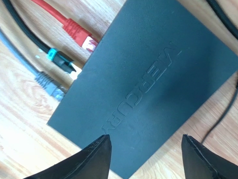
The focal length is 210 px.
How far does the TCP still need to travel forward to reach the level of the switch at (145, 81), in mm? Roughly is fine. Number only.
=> 52
